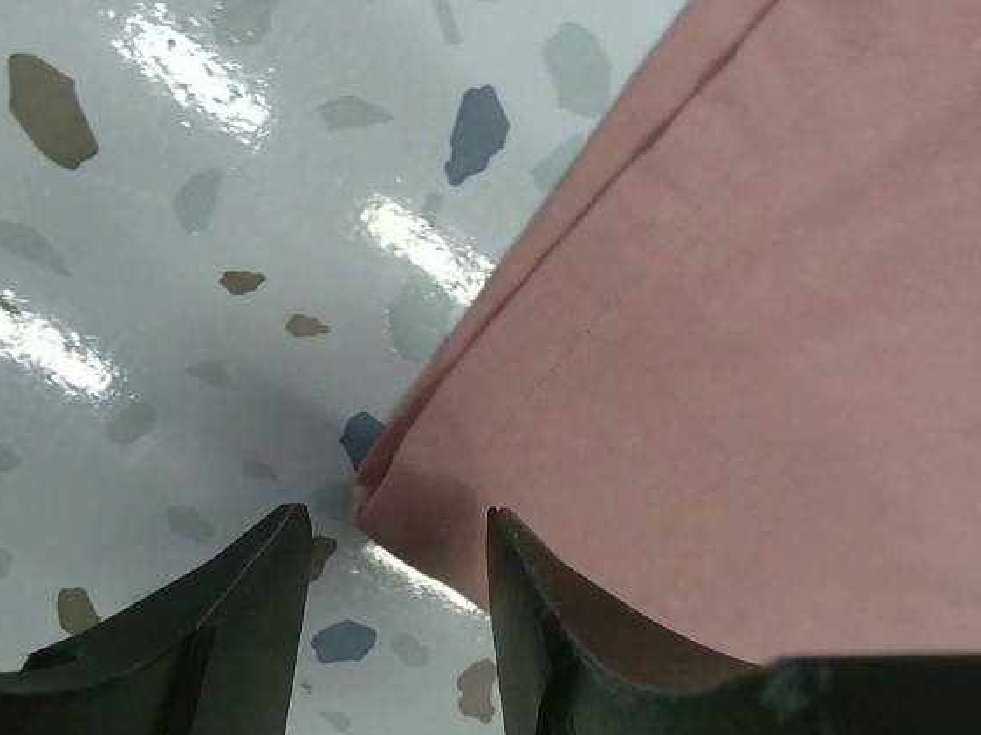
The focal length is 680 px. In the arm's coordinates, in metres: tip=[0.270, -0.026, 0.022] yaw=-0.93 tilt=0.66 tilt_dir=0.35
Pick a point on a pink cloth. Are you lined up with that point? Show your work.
Pink cloth: at (711, 377)
Going straight down, the gripper lands at: (385, 502)
Gap right in the picture ≈ 0.085 m
Gap up in the picture ≈ 0.027 m
Picture right, in the arm's axes = (cos(yaw), sin(yaw)) = (cos(-0.93), sin(-0.93)) = (0.598, -0.802)
Picture up, in the arm's axes = (-sin(yaw), cos(yaw)) = (0.802, 0.598)
Move = gap right · picture right + gap up · picture up = 0.085 · (0.598, -0.802) + 0.027 · (0.802, 0.598) = (0.072, -0.052) m
New position = tip + move = (0.270, -0.026) + (0.072, -0.052) = (0.342, -0.078) m
Length of the move = √(0.072² + (-0.052)²) = 0.089 m
Lined up (within 0.02 m)? 0.089 ≥ 0.02, so no
